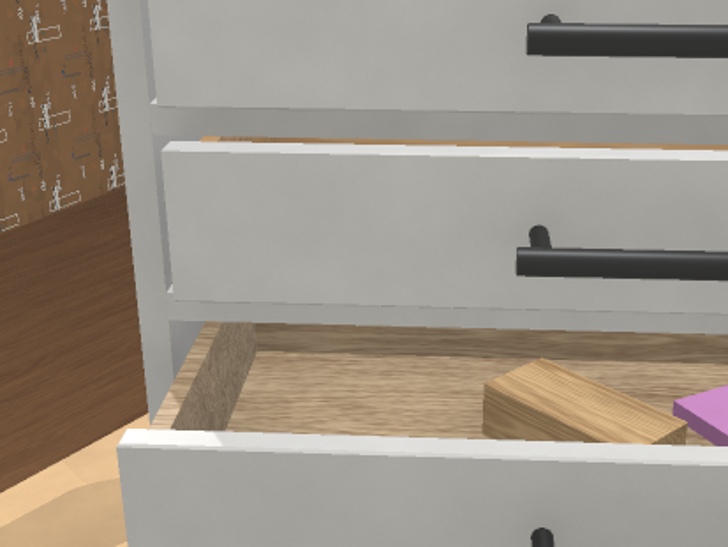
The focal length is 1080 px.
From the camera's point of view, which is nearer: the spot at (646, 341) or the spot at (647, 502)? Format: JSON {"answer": "spot at (647, 502)"}
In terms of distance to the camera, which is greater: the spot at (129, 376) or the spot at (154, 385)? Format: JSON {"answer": "spot at (129, 376)"}
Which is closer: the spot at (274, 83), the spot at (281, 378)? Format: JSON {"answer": "spot at (274, 83)"}
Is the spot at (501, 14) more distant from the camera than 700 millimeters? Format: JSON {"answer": false}
